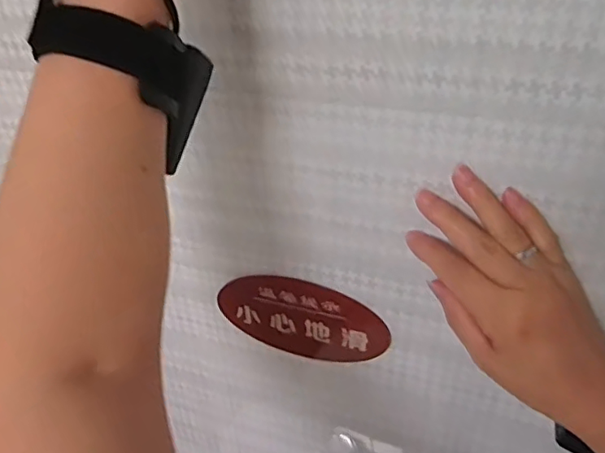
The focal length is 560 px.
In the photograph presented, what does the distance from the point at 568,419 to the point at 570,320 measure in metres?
0.059

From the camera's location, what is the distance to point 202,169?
1.337 ft

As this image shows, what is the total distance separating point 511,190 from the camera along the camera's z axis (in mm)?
337

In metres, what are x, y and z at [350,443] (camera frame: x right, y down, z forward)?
(0.047, 0.214, 0.553)

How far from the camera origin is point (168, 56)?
0.252 m

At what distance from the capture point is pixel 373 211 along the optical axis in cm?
38.0

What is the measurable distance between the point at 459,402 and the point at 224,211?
24.3 centimetres

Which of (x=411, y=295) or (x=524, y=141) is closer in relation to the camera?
(x=524, y=141)

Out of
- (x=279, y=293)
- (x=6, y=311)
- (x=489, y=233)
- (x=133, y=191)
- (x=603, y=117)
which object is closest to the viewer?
(x=6, y=311)

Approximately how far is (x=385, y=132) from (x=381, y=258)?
0.314ft

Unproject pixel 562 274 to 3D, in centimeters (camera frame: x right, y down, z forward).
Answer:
(15.0, 2.8, 33.5)

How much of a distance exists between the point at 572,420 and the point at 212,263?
0.907ft

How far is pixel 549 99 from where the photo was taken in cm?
30.7

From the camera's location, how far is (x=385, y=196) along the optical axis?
1.211 feet

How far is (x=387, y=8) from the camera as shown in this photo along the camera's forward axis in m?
0.304

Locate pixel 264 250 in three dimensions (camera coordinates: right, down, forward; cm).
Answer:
(-2.9, 1.9, 43.6)

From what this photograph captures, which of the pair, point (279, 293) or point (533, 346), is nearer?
point (533, 346)

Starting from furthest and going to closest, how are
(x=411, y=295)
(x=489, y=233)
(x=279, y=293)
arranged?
(x=279, y=293) > (x=411, y=295) > (x=489, y=233)

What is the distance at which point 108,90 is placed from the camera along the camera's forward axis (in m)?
0.231

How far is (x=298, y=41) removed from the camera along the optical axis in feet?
1.085

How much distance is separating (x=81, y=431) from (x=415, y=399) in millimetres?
335

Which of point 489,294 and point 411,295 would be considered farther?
point 411,295

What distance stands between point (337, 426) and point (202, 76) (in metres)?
0.373
